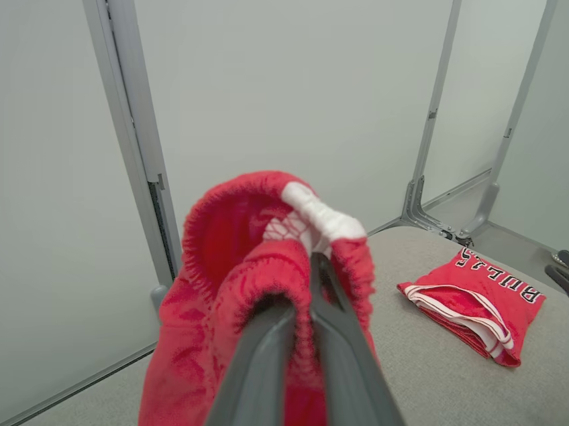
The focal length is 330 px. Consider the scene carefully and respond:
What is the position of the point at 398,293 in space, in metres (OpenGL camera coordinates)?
(0.198, -0.139, -0.547)

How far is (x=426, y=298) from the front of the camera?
1.594 ft

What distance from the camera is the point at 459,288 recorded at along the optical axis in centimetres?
48.5

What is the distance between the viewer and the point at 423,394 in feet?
1.27

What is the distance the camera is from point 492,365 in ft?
1.39

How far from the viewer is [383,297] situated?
537mm

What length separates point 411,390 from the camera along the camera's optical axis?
0.39 metres

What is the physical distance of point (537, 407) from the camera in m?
0.37

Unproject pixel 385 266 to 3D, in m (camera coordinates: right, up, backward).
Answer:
(0.196, -0.104, -0.615)

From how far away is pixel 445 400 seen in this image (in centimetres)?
38.0

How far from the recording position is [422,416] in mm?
361

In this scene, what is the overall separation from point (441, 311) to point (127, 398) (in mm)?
441

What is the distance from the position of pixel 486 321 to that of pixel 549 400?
0.408ft

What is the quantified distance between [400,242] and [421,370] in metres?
0.30

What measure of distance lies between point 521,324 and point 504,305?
3.4 cm

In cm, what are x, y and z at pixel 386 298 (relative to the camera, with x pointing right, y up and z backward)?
(17.3, -14.6, -53.7)
